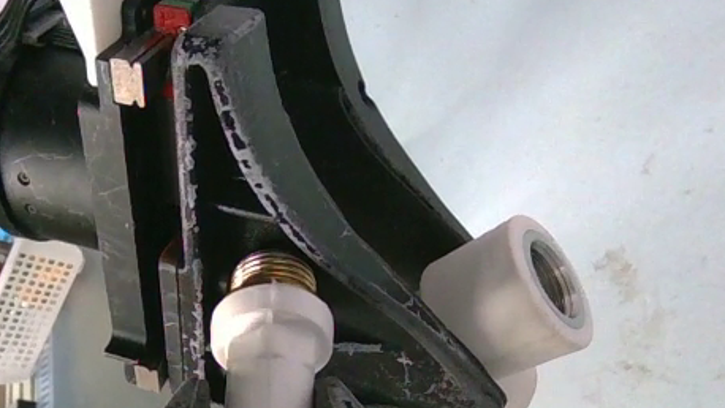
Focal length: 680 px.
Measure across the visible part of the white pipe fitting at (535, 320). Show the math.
True size ≈ 3.6 cm
Edges: (457, 337), (588, 309)
Size in the image = √((588 - 457)² + (337 - 309)²) = 134 px
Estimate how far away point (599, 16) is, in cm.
46.9
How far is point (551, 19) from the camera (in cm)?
49.5
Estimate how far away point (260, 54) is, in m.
0.134
